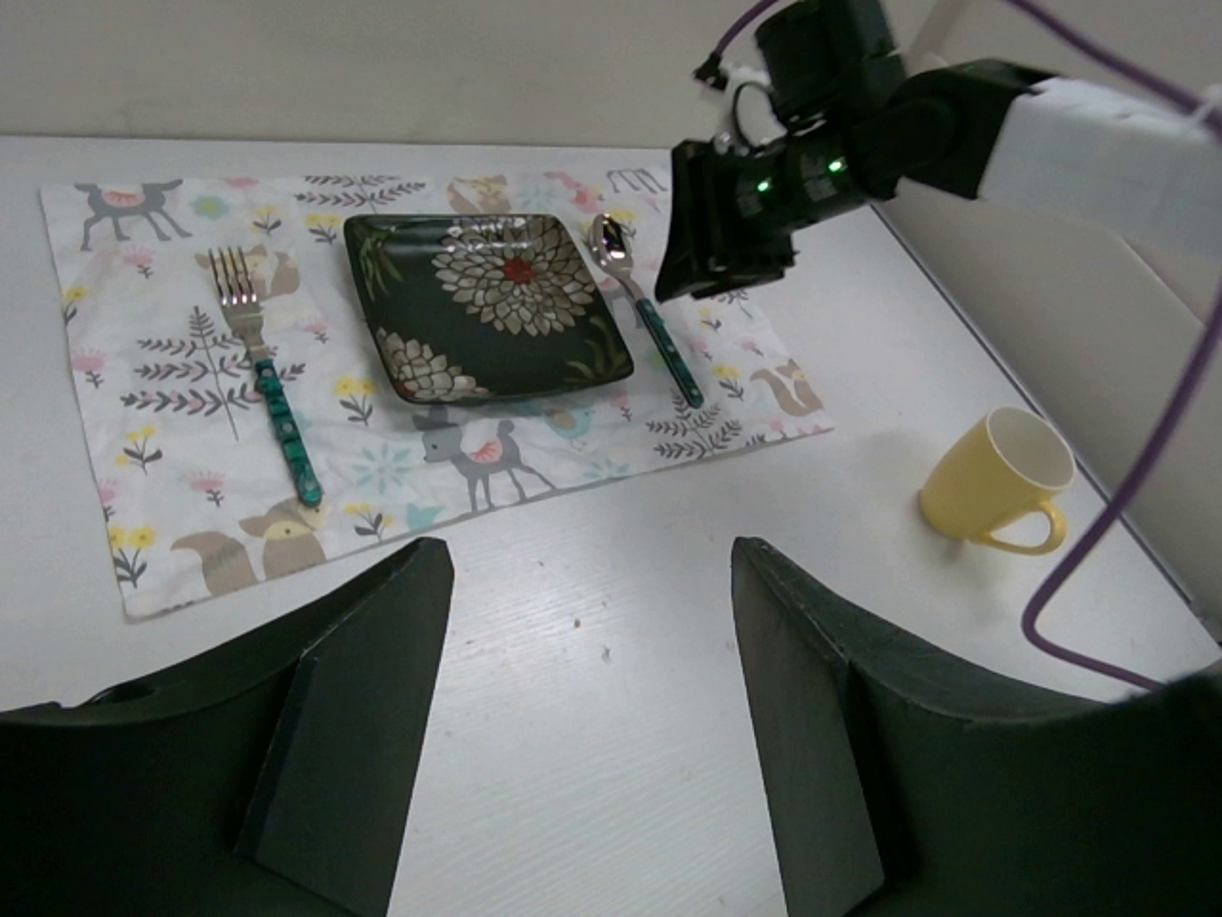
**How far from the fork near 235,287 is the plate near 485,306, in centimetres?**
18.2 cm

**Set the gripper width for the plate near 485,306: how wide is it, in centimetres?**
19.2 cm

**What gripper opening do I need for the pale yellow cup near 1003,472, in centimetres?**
9.1 cm

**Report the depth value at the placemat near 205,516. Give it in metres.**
0.442 m

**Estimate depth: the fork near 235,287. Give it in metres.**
0.539 m

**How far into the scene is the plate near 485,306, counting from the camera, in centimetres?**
60.1 cm

